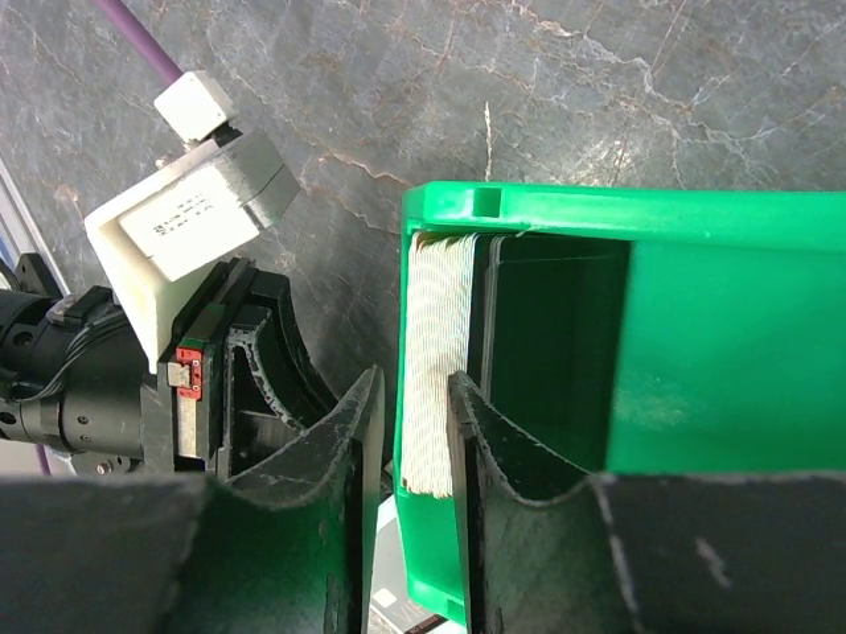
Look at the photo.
Operator: Along the tool's pointing axis, how far past the tip is the green bin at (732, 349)? Roughly is fine.
Robot: About 10 millimeters.
Operator: Is the tool tip left of the green bin? (yes/no)
Robot: Yes.
